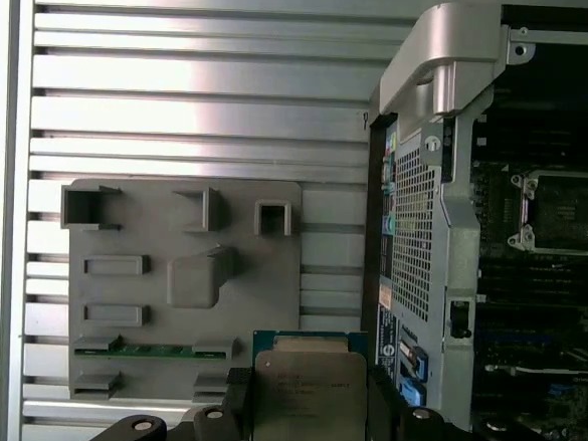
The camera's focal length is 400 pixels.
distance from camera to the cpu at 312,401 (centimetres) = 14.9
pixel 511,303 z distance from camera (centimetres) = 36.2
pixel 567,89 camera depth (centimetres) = 31.0
